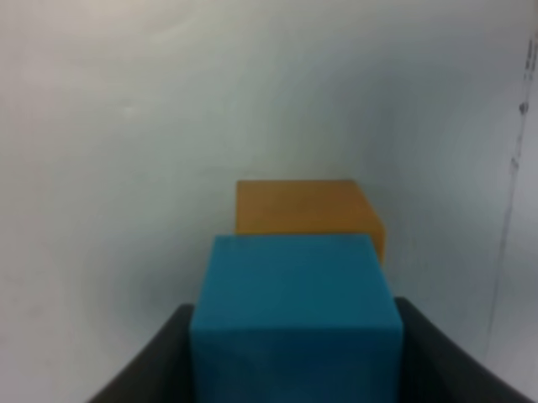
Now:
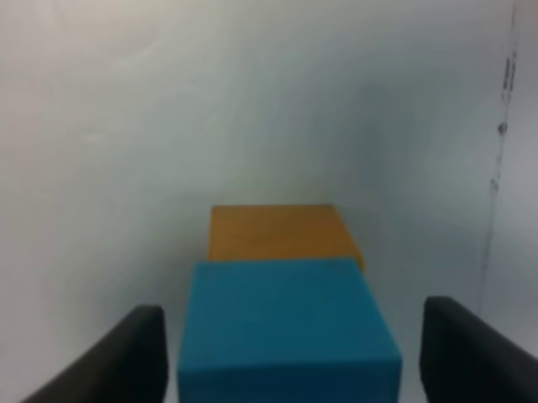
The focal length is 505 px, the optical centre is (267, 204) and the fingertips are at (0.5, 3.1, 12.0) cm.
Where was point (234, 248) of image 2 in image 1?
[260, 221]
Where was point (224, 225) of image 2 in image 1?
[248, 199]
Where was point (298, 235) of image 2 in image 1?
[321, 209]
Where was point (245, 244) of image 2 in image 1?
[271, 218]
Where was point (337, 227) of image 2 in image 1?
[359, 202]
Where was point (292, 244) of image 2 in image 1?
[316, 218]
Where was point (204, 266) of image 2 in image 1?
[224, 238]
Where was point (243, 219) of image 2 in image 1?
[268, 194]
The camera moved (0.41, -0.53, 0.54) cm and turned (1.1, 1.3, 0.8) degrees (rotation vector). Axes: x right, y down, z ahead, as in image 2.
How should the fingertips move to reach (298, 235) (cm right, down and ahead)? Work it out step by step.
Match in image 1: (321, 209)
Lens distortion: small
Corrected for the turn = (321, 209) rotated by (-1.1, -1.3, -0.8) degrees = (310, 218)
Shift in y = 218 − 235 = -17 px
Pixels from centre = 218 − 204 = 14 px
Depth = (focal length × move down − pixels from centre × move ahead) / shift = (505 × (-0.53) − 14 × 0.54) / (-17) = (-267.65 − 7.56) / (-17) = -275.21 / (-17) = 16.2 cm
Right of the camera = (x − centre x) × depth / focal length = (298 − 267) × 16.2 / 505 = 1.0 cm
Down from the camera = (y − centre y) × depth / focal length = (235 − 204) × 16.2 / 505 = 1.0 cm
From the fingertips = (right, down, depth) − fingertips = (1.0, 1.0, 16.2) − (0.5, 3.1, 12.0) = (0.5, -2.1, 4.2) cm
Would the fingertips close on that exact spot? no
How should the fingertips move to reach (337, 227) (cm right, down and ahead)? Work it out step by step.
Match in image 1: (359, 202)
Lens distortion: small
Corrected for the turn = (359, 202) rotated by (-1.1, -1.3, -0.8) degrees = (347, 210)
Shift in y = 210 − 227 = -17 px
Pixels from centre = 210 − 204 = 6 px
Depth = (focal length × move down − pixels from centre × move ahead) / shift = (505 × (-0.53) − 6 × 0.54) / (-17) = (-267.65 − 3.24) / (-17) = -270.89 / (-17) = 15.9 cm
Right of the camera = (x − centre x) × depth / focal length = (337 − 267) × 15.9 / 505 = 2.2 cm
Down from the camera = (y − centre y) × depth / focal length = (227 − 204) × 15.9 / 505 = 0.7 cm
From the fingertips = (right, down, depth) − fingertips = (2.2, 0.7, 15.9) − (0.5, 3.1, 12.0) = (1.7, -2.4, 3.9) cm
Would the fingertips close on that exact spot? no
